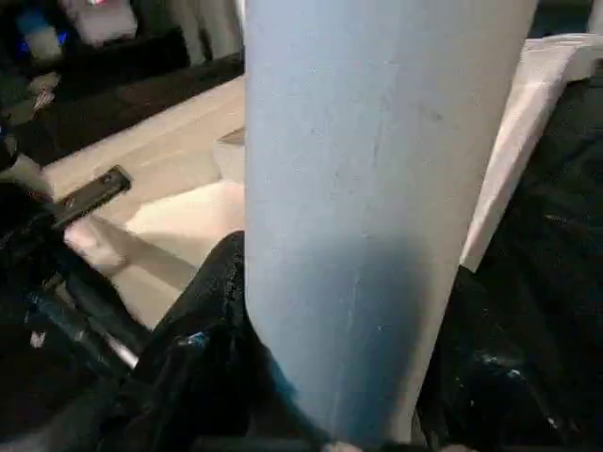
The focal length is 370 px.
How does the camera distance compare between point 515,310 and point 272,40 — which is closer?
point 272,40

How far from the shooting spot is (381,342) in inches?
2.57

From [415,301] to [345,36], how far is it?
44mm

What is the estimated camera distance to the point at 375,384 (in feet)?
0.23

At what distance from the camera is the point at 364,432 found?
74 mm

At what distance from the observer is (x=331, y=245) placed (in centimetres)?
5.9

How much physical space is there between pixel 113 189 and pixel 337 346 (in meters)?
0.17

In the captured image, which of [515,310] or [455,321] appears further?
[515,310]

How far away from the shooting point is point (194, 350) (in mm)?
63

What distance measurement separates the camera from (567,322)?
0.16m

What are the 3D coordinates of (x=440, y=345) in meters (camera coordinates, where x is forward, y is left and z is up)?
(0.073, -0.028, -0.024)

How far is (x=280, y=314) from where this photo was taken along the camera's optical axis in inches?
2.64

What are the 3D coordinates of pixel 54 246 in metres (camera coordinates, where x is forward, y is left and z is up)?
(0.175, 0.117, -0.009)

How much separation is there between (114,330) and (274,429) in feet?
0.40

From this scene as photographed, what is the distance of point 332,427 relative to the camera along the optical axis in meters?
0.07

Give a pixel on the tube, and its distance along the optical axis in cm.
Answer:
[378,188], 5.5 cm

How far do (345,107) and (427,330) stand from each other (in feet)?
0.14

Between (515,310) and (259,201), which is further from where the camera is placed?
(515,310)
